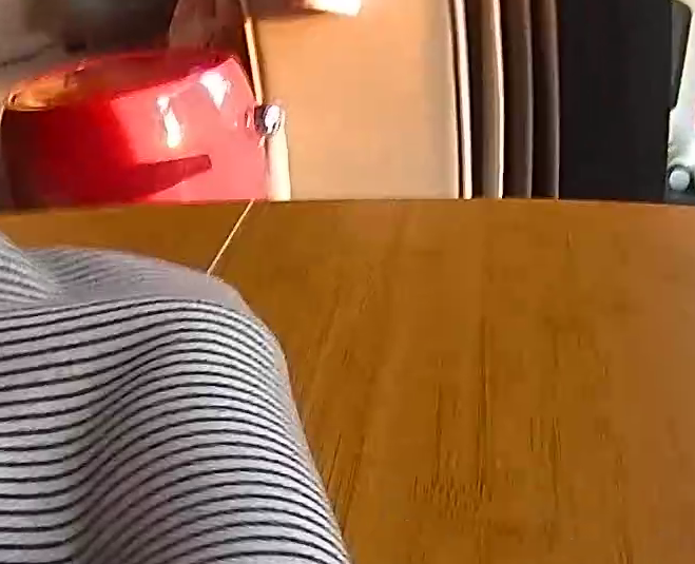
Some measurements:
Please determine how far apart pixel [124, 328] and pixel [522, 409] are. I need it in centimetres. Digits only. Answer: 15.1
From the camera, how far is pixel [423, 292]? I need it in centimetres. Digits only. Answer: 34.6
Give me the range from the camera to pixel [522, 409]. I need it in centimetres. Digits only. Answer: 26.9
